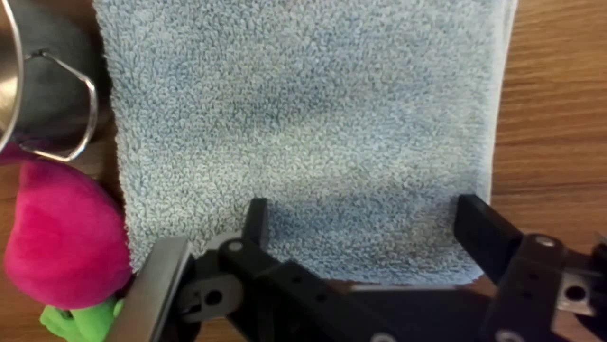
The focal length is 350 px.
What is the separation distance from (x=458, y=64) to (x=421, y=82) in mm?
17

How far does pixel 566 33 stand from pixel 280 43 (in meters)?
0.127

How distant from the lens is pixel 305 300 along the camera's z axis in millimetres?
82

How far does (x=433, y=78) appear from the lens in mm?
152

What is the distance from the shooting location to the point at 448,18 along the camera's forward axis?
148 mm

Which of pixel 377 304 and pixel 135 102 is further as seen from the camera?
pixel 135 102

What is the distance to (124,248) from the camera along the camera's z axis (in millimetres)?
169

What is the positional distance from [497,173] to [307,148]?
0.094 meters

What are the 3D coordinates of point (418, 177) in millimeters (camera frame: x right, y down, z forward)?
(52, 3, 158)

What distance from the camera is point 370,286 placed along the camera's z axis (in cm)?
16.8

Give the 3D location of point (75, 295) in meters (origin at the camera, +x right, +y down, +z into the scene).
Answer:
(-0.108, 0.058, 0.165)

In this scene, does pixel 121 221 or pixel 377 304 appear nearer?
pixel 377 304

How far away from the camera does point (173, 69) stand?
0.158m

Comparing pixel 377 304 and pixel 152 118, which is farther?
pixel 152 118

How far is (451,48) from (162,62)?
0.127m

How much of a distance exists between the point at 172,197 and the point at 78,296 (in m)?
0.065

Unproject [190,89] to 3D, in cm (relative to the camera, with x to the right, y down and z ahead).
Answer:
(-5.2, -3.8, 15.9)

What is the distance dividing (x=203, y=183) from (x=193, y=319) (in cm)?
7.0

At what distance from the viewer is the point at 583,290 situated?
112 millimetres

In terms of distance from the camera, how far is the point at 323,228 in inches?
6.48

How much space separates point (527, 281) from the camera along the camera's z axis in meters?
0.089
